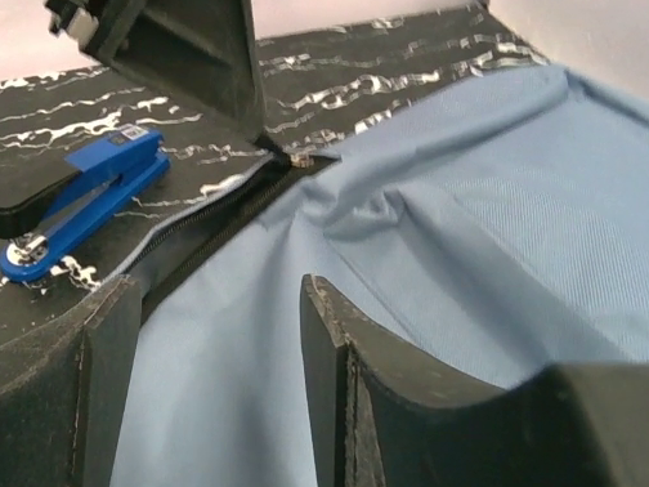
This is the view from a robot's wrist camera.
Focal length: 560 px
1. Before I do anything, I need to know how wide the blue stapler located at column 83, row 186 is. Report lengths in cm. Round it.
6 cm
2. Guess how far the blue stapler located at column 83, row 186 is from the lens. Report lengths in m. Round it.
0.38 m
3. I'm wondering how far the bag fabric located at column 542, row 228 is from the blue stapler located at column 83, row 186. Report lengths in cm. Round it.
28 cm
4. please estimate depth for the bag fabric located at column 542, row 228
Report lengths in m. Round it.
0.26 m
